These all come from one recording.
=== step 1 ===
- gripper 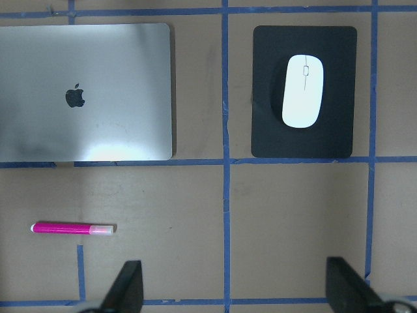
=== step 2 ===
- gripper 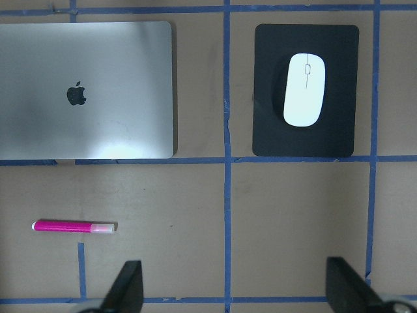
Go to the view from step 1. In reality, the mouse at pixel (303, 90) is 0.06 m wide.
